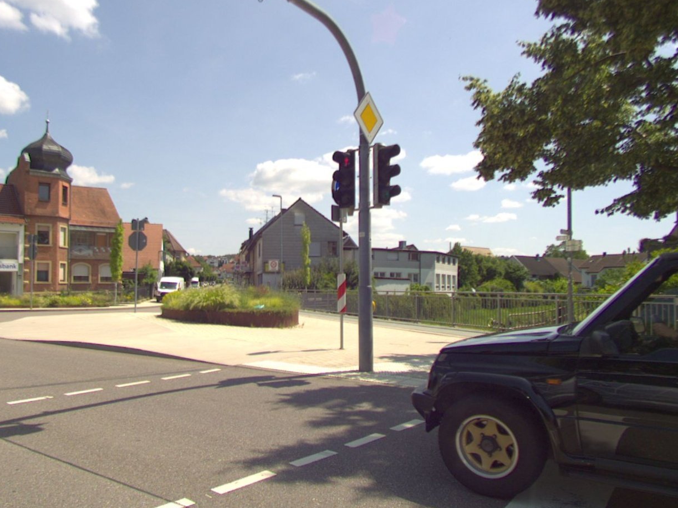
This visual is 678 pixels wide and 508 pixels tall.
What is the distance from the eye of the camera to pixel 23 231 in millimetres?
38777

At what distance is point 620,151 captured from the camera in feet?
35.6

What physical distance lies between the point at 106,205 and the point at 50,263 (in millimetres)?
10251

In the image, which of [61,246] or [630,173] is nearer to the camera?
[630,173]

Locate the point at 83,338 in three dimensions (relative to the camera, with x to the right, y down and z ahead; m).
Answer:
(-6.20, 2.01, 12.70)

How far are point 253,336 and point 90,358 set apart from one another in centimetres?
449

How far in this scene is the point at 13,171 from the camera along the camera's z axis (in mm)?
41837

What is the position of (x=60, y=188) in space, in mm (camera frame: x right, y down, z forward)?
(-21889, -5123, 41066)

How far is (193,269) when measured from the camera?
7252cm

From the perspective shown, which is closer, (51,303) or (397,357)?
(397,357)

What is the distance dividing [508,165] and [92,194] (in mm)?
46625

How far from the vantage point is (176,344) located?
1114cm

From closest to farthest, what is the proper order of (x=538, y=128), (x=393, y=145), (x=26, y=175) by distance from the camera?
(x=393, y=145) → (x=538, y=128) → (x=26, y=175)

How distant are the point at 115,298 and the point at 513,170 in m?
36.4

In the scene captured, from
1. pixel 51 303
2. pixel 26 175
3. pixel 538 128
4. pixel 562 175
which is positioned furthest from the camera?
pixel 26 175

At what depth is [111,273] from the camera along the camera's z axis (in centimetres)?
4123

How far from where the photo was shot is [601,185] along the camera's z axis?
11876 millimetres

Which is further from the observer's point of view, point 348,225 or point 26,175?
point 26,175

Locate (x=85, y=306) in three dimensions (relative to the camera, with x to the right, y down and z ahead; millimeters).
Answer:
(-16792, 3408, 34665)

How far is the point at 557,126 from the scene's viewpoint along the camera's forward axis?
9427 mm

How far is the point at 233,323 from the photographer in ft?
52.5

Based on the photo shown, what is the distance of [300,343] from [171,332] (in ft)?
11.6

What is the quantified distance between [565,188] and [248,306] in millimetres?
9399
